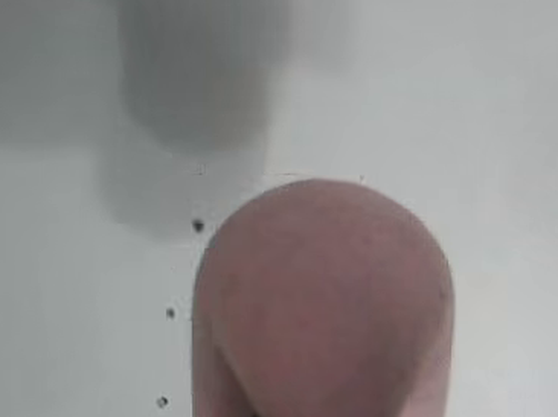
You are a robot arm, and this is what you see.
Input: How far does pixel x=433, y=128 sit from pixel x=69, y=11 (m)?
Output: About 0.107 meters.
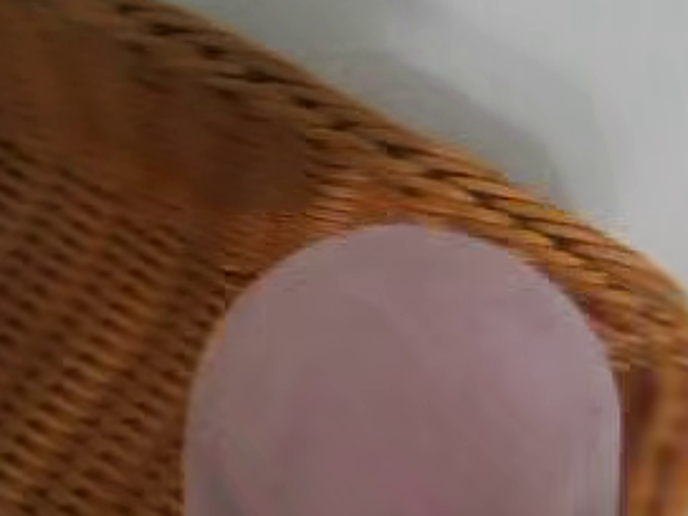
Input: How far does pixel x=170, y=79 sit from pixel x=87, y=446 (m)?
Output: About 0.104 meters.
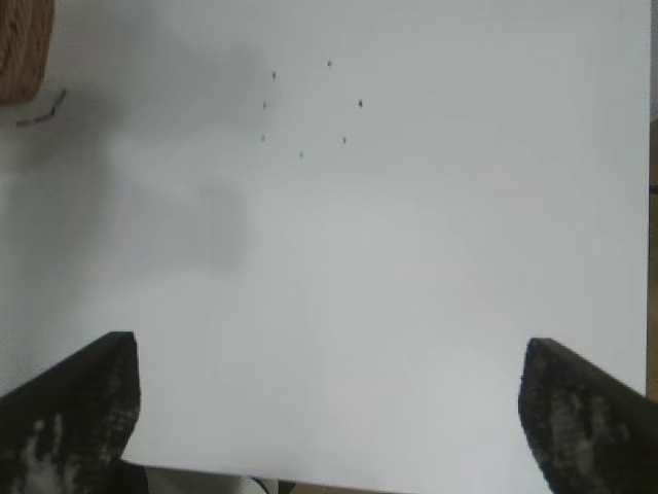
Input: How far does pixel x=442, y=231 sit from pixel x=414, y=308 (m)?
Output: About 0.064 meters.
